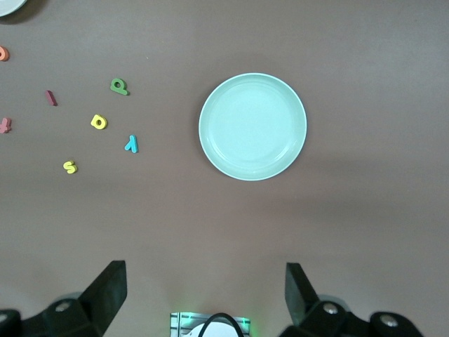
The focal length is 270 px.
Width-wise, the green plate near (252,126) comes in at 19.9 centimeters.
